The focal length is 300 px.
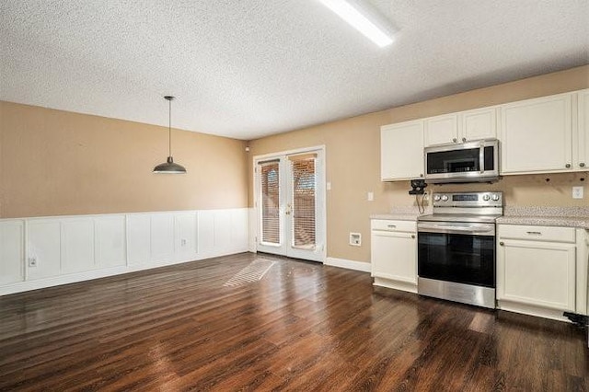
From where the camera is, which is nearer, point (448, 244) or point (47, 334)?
point (47, 334)

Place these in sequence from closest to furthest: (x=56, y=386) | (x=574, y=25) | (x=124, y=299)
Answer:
1. (x=56, y=386)
2. (x=574, y=25)
3. (x=124, y=299)

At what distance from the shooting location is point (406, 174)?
3.97 m

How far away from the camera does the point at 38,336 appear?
2660 mm

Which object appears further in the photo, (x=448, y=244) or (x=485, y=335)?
(x=448, y=244)

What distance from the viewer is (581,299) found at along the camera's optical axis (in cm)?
264

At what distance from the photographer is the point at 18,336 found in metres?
2.66

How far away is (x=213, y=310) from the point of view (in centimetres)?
319

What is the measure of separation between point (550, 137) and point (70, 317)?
515 centimetres

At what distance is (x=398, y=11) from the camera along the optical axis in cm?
218

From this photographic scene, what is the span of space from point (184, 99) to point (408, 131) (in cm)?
297

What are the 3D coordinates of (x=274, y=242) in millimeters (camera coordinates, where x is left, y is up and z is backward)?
(405, -952, -6184)

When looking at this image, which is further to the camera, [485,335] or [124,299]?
[124,299]

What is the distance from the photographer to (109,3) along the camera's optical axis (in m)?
2.04

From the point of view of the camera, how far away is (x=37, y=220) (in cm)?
411

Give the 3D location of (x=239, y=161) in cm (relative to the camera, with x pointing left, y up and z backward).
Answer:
(120, 76, -661)

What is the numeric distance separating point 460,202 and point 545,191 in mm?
809

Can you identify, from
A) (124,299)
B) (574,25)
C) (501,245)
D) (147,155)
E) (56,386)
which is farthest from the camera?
(147,155)

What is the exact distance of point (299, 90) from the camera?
370cm

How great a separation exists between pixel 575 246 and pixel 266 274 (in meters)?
3.60

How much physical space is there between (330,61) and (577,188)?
2815mm

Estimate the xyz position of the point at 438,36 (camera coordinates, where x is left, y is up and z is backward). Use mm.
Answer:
(-1199, 1330, -2514)

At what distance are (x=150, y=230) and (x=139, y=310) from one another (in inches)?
87.6
